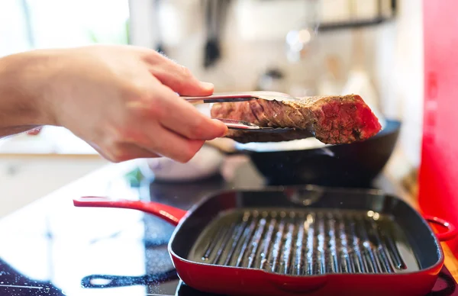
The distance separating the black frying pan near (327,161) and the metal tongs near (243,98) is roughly 0.315 meters.
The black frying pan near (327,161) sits 0.847 meters from the camera.
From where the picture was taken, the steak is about 0.585 meters away.
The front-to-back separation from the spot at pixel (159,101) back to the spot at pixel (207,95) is 0.080 meters.
